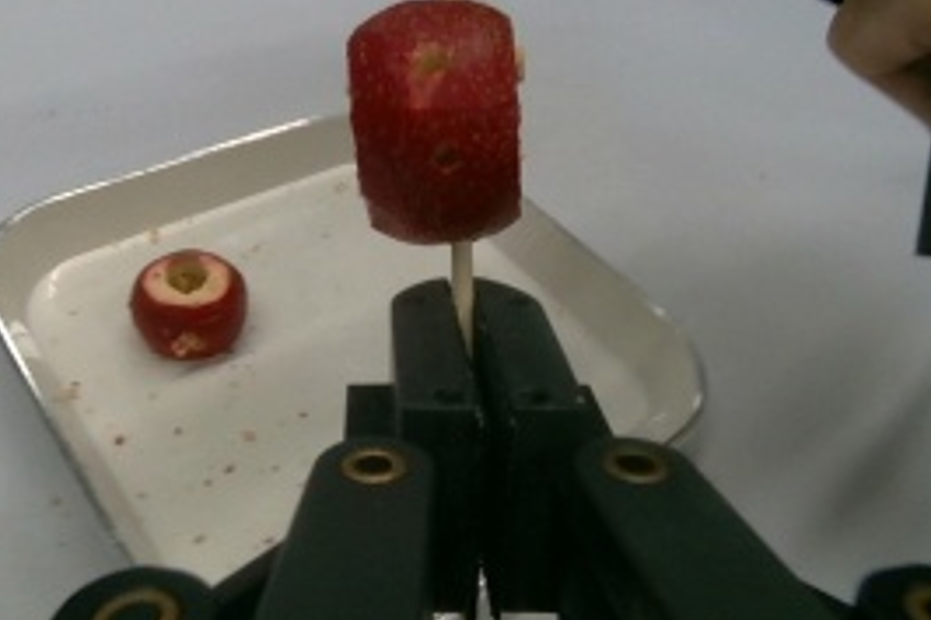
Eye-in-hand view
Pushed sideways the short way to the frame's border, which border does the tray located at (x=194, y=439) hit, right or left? left
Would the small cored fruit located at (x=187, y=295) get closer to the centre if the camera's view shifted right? no
